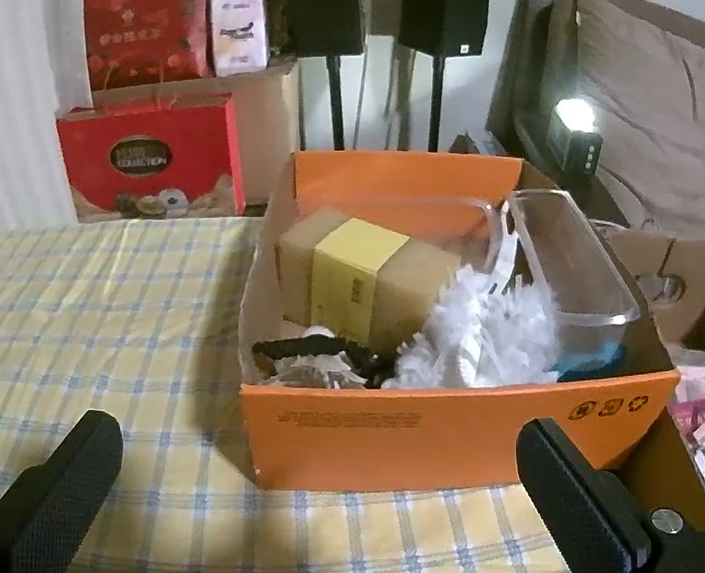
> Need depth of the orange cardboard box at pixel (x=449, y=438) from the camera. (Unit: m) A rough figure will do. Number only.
0.23
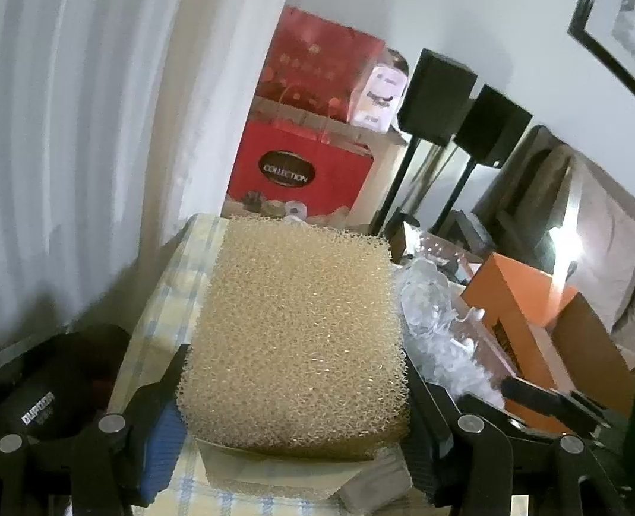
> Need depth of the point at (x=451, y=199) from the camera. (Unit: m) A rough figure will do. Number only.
1.16
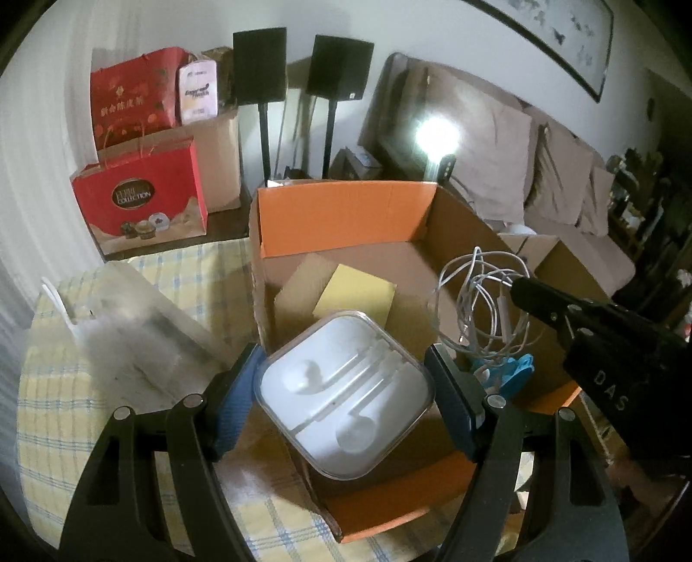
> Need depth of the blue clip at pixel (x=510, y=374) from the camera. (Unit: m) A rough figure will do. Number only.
0.19
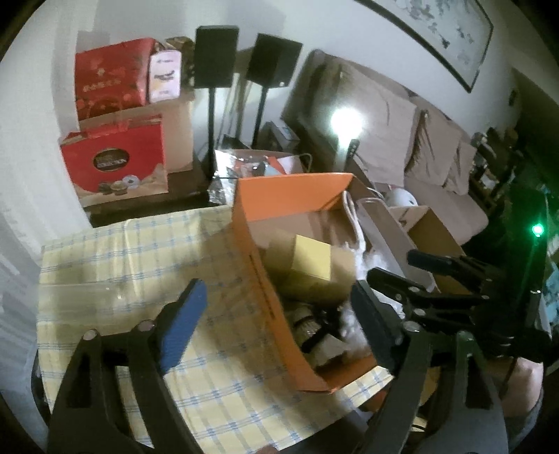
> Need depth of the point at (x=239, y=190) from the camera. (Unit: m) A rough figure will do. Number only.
0.30
